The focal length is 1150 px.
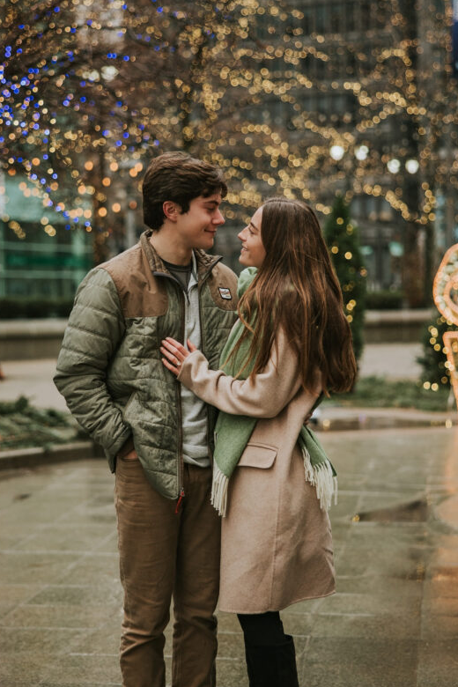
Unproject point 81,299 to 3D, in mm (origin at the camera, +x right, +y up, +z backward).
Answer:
(-462, 139, -3607)

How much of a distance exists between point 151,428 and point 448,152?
3638cm

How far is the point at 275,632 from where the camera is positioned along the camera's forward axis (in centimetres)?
350

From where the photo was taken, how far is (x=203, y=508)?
3.68 metres

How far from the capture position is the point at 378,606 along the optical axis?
18.6ft

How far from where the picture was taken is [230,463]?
3461mm

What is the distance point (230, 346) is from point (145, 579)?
78 centimetres

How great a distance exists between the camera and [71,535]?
7.44m

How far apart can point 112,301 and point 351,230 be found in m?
15.0

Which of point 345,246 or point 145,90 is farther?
point 345,246

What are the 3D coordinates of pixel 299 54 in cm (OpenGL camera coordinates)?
(186, 757, -3039)

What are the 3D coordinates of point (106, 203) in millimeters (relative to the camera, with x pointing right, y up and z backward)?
(-2473, 2808, -23239)

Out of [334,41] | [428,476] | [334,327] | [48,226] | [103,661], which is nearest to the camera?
[334,327]

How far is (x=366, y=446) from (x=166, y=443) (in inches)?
328

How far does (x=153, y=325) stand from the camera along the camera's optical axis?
3621 mm

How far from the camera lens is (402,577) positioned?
6.24 metres

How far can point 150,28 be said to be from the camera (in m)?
13.3

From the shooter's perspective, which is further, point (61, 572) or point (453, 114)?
point (453, 114)

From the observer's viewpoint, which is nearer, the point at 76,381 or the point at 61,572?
the point at 76,381

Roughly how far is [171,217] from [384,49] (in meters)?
37.0

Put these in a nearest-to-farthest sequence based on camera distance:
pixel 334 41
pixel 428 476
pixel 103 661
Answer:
pixel 103 661 < pixel 428 476 < pixel 334 41

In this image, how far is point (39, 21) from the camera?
35.5 feet

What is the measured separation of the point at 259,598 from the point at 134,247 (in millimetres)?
1214
